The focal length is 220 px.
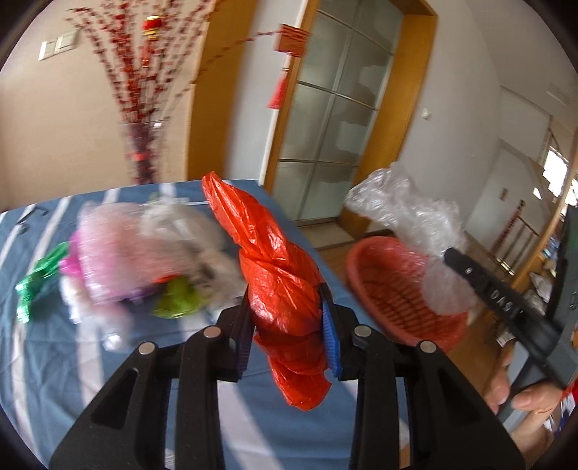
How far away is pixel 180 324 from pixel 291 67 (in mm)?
952

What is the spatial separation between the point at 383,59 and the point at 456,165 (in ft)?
5.837

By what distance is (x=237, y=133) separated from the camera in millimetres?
829

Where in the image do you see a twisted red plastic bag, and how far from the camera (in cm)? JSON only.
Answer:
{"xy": [278, 274], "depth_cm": 10.1}

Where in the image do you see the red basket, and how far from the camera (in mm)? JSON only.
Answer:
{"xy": [393, 289], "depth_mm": 525}

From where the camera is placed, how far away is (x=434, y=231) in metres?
0.188

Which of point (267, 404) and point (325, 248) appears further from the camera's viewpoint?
point (325, 248)

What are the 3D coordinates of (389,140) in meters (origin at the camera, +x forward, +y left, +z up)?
(1.400, -0.749, 0.701)

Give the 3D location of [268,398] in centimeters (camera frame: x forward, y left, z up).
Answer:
(16.8, 1.8, -15.2)

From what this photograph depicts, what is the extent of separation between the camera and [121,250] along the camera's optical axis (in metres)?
0.184

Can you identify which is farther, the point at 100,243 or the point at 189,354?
the point at 100,243

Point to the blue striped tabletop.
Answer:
(47, 361)

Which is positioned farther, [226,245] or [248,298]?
[226,245]

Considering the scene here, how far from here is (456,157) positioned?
199.6 centimetres

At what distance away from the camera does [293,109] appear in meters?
1.161

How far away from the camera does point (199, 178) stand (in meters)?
0.854

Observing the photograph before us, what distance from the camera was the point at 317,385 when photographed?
4.04 inches

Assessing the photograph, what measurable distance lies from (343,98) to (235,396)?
62.40 inches

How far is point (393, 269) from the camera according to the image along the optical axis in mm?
504

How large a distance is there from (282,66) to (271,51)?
0.276ft
